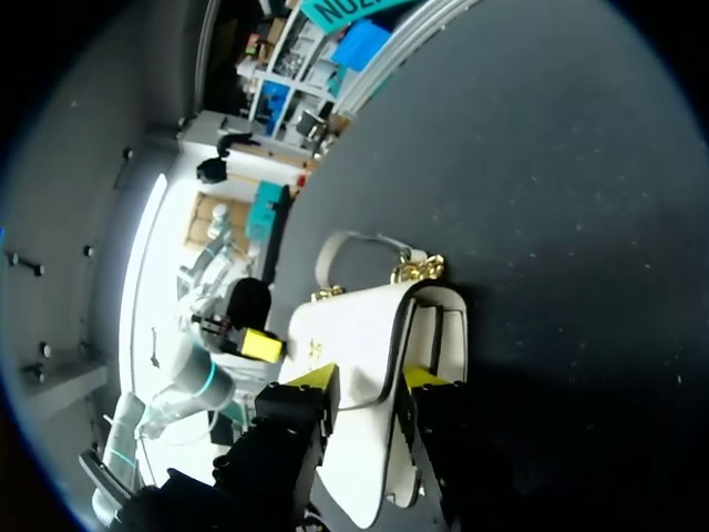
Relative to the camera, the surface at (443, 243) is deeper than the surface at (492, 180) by 28 mm.
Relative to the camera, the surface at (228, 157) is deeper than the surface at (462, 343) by 2632 mm.
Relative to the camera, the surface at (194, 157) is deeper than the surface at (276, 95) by 454 mm.
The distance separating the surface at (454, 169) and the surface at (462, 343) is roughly 115 mm.
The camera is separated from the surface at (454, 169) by 144 mm.
